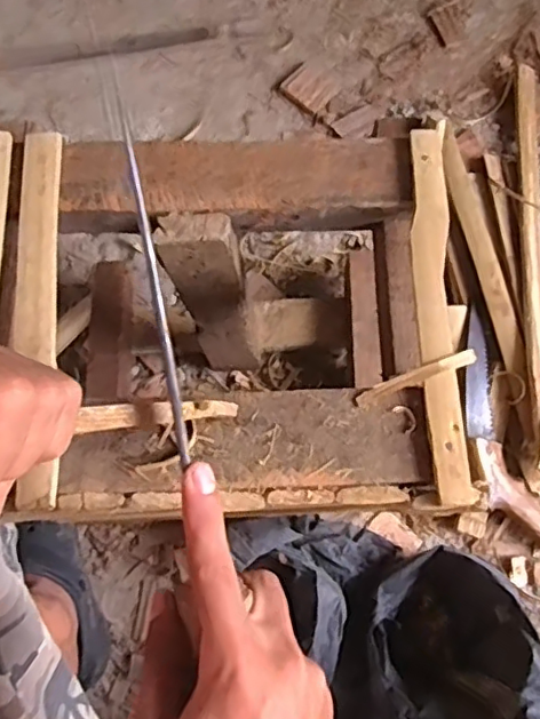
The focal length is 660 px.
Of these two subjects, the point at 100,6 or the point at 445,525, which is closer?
the point at 445,525

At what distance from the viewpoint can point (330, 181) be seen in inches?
18.10

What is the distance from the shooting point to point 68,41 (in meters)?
0.89

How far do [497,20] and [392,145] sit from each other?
0.57 meters

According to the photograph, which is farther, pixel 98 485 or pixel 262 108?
pixel 262 108

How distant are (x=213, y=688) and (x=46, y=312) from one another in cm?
25.6

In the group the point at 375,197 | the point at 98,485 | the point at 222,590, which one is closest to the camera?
the point at 222,590

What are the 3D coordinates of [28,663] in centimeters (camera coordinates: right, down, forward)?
(-15.5, 19.5, 43.2)

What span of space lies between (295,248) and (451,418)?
47.4 centimetres

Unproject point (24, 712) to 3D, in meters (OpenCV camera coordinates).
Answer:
(-0.152, 0.219, 0.417)

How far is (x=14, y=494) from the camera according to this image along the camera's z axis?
39.7cm

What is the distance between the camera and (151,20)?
2.949 feet

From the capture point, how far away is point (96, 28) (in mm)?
895

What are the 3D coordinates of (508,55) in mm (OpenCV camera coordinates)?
(323, -411, 873)

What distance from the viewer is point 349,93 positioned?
864 millimetres

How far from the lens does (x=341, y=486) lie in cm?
40.8

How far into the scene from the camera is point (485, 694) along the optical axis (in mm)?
689

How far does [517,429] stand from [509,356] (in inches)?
3.37

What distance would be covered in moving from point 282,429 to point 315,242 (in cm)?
46.7

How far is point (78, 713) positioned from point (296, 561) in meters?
0.25

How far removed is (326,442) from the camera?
415mm

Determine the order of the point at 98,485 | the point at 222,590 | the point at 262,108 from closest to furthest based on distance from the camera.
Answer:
the point at 222,590, the point at 98,485, the point at 262,108

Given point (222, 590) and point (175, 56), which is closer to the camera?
point (222, 590)
